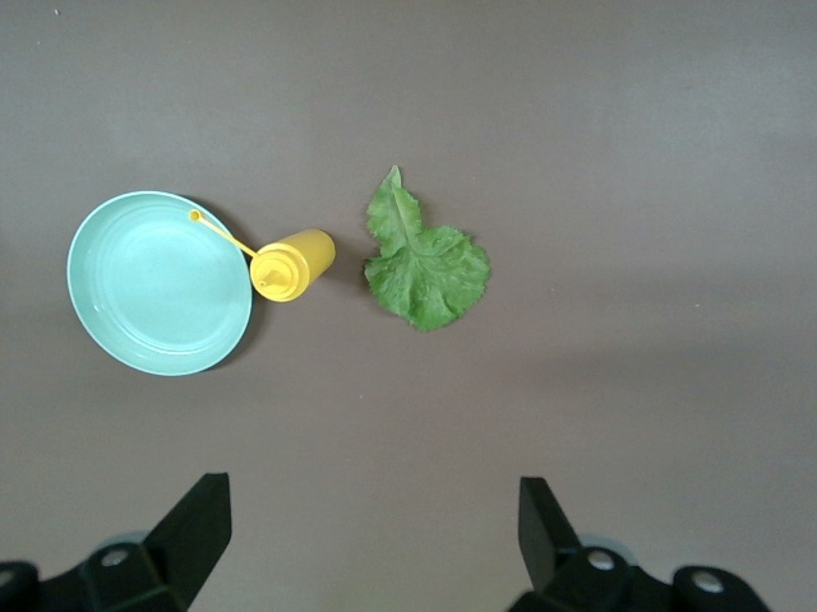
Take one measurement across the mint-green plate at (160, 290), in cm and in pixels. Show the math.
Real size ≈ 19.6 cm
Edge pixels: (159, 193), (159, 374)
Size in the image = 374 − 193 = 181 px
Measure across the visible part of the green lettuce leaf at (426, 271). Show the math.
Real size ≈ 14.1 cm
Edge pixels: (369, 217), (466, 309)
Size in the image = √((466 − 369)² + (309 − 217)²) = 134 px
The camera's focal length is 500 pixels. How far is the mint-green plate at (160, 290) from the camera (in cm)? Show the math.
Depth = focal length × real size ÷ size in the image = 500 × 19.6 ÷ 181 = 54.1 cm
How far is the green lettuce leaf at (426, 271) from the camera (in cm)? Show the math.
Depth = focal length × real size ÷ size in the image = 500 × 14.1 ÷ 134 = 52.6 cm
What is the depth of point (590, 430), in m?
0.561
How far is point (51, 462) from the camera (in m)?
0.601
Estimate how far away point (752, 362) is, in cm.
53.5
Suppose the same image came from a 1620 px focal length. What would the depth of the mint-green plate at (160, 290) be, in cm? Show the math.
Depth = focal length × real size ÷ size in the image = 1620 × 19.6 ÷ 181 = 175.4 cm
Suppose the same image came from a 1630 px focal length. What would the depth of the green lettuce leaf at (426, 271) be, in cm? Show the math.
Depth = focal length × real size ÷ size in the image = 1630 × 14.1 ÷ 134 = 171.5 cm
